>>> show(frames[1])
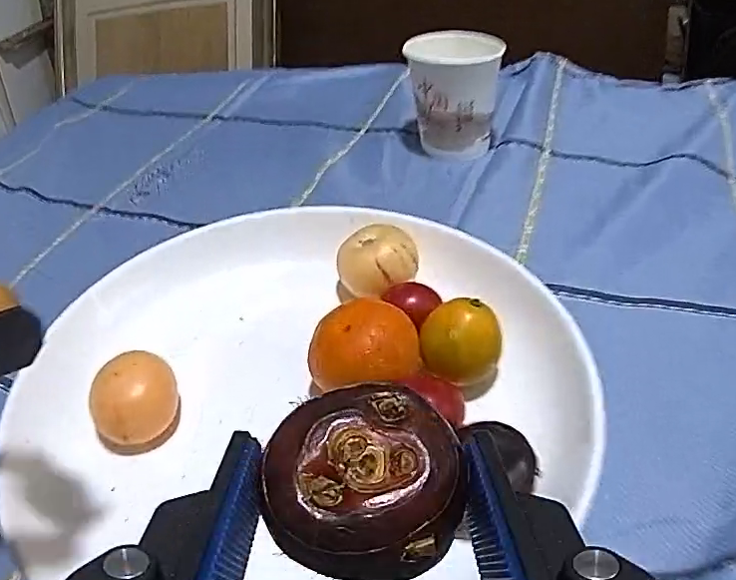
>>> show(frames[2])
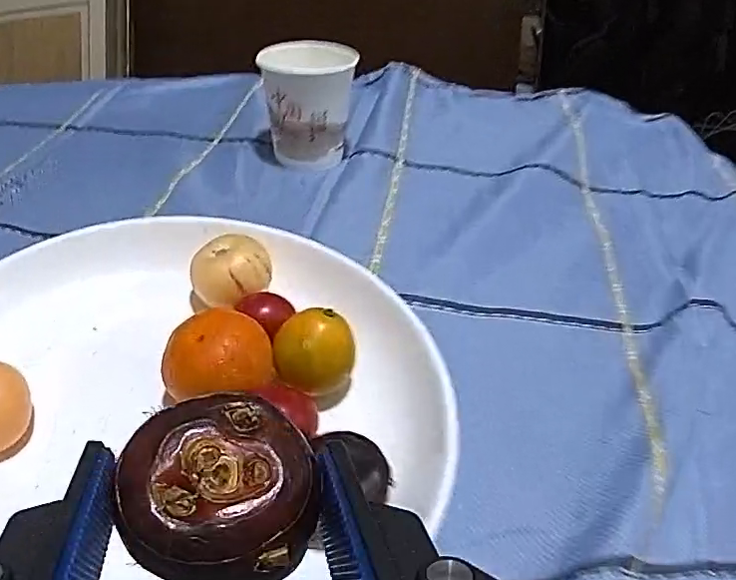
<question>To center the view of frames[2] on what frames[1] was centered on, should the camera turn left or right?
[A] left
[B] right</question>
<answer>A</answer>
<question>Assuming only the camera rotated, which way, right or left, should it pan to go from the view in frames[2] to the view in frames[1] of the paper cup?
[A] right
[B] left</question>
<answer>B</answer>
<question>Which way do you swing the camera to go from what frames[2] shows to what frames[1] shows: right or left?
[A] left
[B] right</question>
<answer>A</answer>
